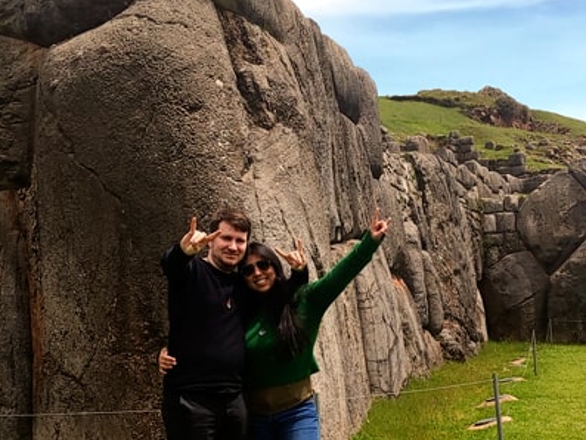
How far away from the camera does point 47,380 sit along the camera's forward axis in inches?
349

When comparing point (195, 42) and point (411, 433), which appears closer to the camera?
point (195, 42)

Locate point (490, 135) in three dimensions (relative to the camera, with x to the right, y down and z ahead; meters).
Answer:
(15.85, -6.79, 75.30)

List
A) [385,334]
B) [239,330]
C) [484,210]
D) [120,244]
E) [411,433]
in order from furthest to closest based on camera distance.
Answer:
[484,210]
[385,334]
[411,433]
[120,244]
[239,330]

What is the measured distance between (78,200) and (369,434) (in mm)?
4070

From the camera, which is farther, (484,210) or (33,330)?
(484,210)

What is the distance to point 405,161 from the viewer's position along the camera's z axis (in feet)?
61.9

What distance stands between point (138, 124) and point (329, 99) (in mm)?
5175

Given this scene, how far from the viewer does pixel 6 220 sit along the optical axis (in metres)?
9.52

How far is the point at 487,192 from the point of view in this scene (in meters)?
24.3

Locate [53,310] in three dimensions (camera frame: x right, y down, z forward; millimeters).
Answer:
(-2154, 827, 8845)

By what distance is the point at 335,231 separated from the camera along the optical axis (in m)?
12.0

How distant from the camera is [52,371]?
882 cm

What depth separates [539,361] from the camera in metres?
16.8

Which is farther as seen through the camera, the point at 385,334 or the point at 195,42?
the point at 385,334

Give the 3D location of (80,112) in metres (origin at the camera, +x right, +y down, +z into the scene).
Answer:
(-1.85, -0.94, 8.59)

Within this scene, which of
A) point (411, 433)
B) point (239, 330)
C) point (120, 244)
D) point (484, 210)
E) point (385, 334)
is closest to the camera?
point (239, 330)

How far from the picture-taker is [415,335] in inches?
620

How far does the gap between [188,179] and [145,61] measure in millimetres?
1093

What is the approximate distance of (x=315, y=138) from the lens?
11246mm

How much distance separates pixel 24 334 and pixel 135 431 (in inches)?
67.2

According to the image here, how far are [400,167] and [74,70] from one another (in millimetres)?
10080

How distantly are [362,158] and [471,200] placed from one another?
328 inches
